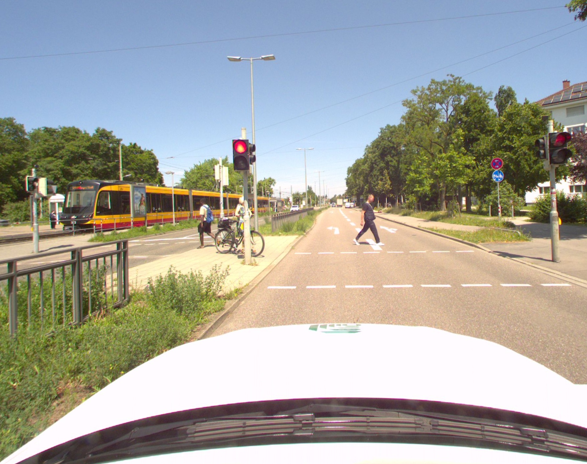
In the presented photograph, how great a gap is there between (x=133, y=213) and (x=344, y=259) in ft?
52.5

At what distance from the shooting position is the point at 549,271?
6.39m

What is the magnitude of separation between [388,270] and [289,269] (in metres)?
2.26

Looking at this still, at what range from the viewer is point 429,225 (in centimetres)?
1774

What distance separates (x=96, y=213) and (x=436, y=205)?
1342 inches

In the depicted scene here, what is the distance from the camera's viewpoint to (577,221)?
15.4 m

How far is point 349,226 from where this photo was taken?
20.7 metres

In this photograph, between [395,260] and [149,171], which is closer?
[395,260]

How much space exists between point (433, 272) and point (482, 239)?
16.3 ft

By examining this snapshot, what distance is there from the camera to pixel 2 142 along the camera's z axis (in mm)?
69366

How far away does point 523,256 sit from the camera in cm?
784

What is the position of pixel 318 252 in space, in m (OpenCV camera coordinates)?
(0.82, 0.59, 10.03)

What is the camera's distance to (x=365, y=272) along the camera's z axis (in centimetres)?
696

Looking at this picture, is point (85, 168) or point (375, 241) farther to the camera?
point (85, 168)

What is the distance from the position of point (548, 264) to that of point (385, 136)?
53.6 m

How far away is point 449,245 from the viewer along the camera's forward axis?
34.6ft

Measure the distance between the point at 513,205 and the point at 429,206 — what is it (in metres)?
16.2

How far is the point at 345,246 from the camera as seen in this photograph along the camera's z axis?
11.1 meters

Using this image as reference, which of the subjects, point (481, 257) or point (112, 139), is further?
point (112, 139)

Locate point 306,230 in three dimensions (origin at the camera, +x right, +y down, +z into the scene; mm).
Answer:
(786, -79, 16867)

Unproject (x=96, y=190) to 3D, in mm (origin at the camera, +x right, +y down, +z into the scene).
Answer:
(-11985, -2641, 21266)

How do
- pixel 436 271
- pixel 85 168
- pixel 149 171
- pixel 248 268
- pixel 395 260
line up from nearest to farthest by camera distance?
pixel 436 271 < pixel 248 268 < pixel 395 260 < pixel 85 168 < pixel 149 171

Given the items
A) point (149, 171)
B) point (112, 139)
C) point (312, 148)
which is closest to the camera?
point (312, 148)
